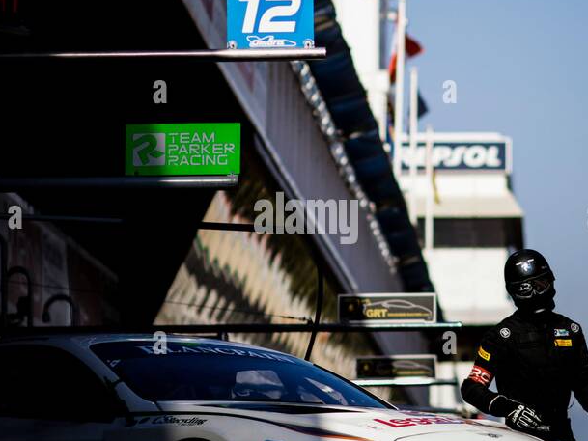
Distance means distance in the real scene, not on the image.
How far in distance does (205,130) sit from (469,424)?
6.67 metres

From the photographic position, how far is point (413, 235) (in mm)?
46513

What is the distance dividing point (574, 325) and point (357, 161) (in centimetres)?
2847

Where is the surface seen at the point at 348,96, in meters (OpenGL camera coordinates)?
(1.07, 2.46, -33.66)

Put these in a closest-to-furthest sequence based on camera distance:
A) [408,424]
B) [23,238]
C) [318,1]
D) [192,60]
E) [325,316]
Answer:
[408,424] < [192,60] < [23,238] < [318,1] < [325,316]

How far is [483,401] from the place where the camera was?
9.14m

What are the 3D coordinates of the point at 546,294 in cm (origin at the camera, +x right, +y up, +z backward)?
(140, -41, -940)

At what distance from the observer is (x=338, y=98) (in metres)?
33.6

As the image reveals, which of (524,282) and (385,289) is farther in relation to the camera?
(385,289)

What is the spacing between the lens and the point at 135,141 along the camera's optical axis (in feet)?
48.6

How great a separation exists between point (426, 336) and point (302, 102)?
80.1ft

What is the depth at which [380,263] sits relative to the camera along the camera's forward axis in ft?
144

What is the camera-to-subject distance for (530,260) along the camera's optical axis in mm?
9395

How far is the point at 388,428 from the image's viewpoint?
808 centimetres

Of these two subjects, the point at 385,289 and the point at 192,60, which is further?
the point at 385,289

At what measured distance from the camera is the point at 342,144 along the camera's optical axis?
35545mm

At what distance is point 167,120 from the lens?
75.7 feet

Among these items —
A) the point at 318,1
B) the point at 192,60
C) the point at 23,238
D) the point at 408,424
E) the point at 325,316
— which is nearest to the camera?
the point at 408,424

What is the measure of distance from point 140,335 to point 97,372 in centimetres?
86

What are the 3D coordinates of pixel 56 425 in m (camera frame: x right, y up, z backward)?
(-1.26, -1.08, -8.98)

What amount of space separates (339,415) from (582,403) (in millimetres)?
1696

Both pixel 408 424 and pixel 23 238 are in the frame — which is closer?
pixel 408 424

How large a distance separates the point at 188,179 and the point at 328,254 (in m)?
20.7
